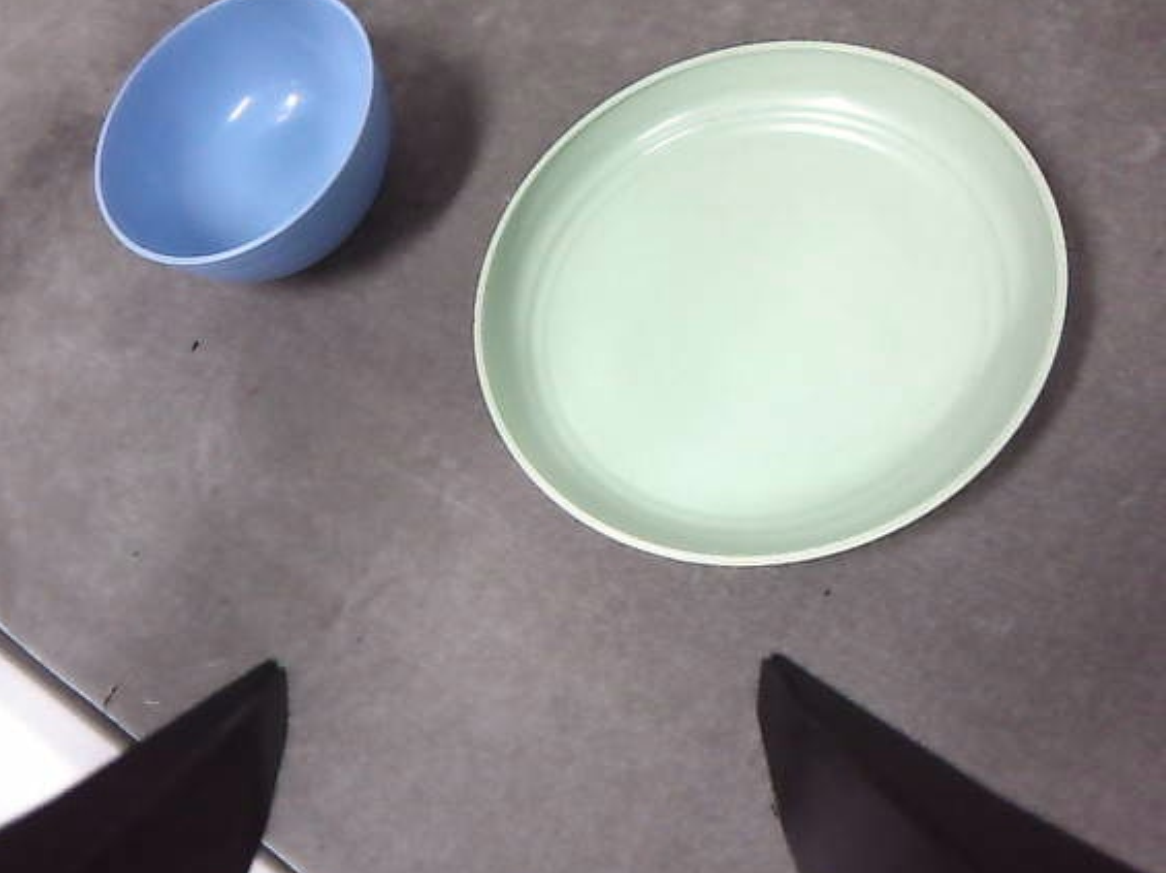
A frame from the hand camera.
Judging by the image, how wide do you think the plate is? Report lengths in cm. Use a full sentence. The span of the plate from edge to edge is 20.1 cm.
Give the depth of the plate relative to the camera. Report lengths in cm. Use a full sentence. The z-distance from the camera to the plate is 34.7 cm.
